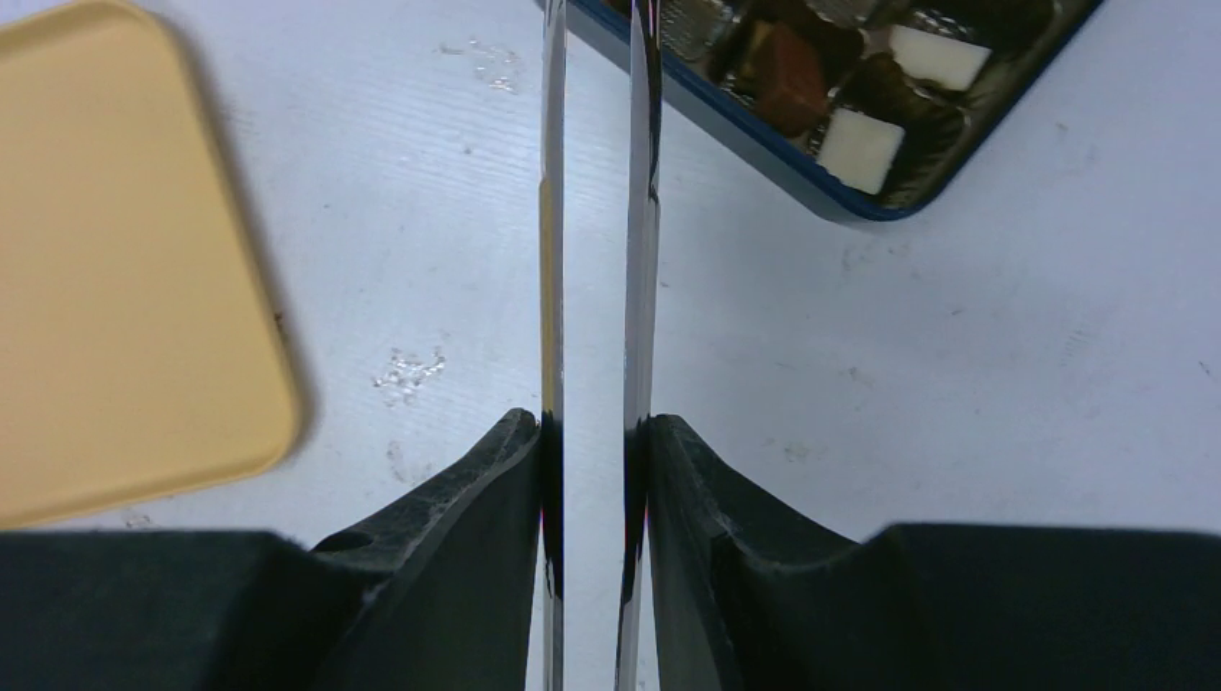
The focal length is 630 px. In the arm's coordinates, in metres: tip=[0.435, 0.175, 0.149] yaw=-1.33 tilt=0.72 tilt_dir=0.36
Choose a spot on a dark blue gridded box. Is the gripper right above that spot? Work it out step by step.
Dark blue gridded box: pixel (848, 85)
Spot straight below the gripper: (627, 337)
Offset right in the picture: about 0.081 m
Offset up in the picture: about 0.100 m
Picture right, in the arm's axes = (cos(yaw), sin(yaw)) = (cos(-1.33), sin(-1.33)) = (0.238, -0.971)
Picture up, in the arm's axes = (-sin(yaw), cos(yaw)) = (0.971, 0.238)
Move = offset right * picture right + offset up * picture up = 0.081 * (0.238, -0.971) + 0.100 * (0.971, 0.238) = (0.116, -0.055) m
Goal = tip + move = (0.435, 0.175) + (0.116, -0.055) = (0.551, 0.120) m
Distance to move = sqrt(0.116^2 + (-0.055)^2) = 0.128 m
Lined up (within 0.02 m)? 0.128 >= 0.02, so no
